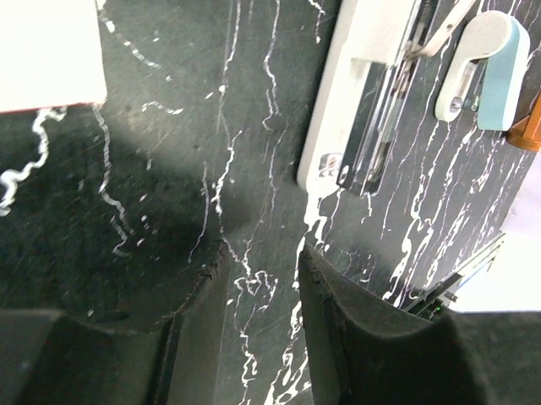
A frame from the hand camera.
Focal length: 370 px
From the camera's viewpoint, the farther of the spot at (423, 239) and the spot at (364, 205) is the spot at (423, 239).
From the camera's viewpoint, the farther of the spot at (150, 123) and the spot at (306, 212) is the spot at (306, 212).
From the camera's viewpoint, the farther of the spot at (277, 328) and the spot at (337, 148) is the spot at (277, 328).
